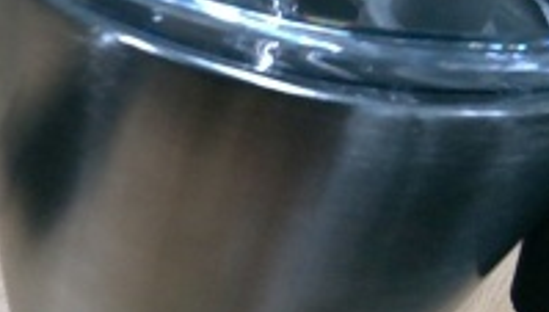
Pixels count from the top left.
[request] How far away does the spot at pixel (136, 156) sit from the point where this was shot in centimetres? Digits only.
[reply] 5.8
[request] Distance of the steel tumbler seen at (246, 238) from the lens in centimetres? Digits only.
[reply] 6.2
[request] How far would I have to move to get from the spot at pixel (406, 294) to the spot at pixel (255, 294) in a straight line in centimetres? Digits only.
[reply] 1.9
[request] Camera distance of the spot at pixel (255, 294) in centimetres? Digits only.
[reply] 6.8
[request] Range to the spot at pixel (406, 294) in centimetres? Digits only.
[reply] 7.3
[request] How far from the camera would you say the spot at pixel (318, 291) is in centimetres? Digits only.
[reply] 6.8
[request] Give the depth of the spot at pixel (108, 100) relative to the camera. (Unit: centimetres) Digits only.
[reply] 5.5
